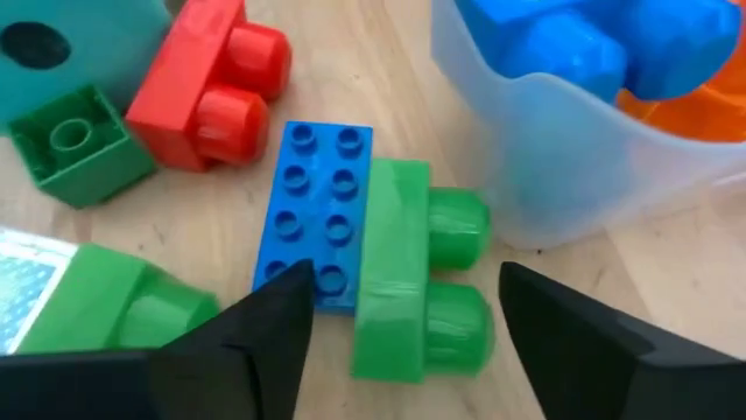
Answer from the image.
Input: The flat blue block @ (315,216) is the goal: which vertical direction on screen gets the red block @ (205,76) there?
A. up
B. down
Output: B
Input: With the red block @ (205,76) as the goal, is the required motion of the green two-stud block @ (407,280) to the left or to the right in the image?
A. left
B. right
Output: A
Input: In this photo, would you say the green two-stud block @ (407,280) is down or up from the flat blue block @ (315,216)?
A. up
B. down
Output: B
Input: Quick check: if the gripper pushes 1 in straight ahead, do the fingertips go beyond the red block @ (205,76)?
A. Yes
B. No
Output: B
Input: which direction should the gripper slide sideways so it gets closer to the flat blue block @ (315,216)?
A. right
B. left
Output: B
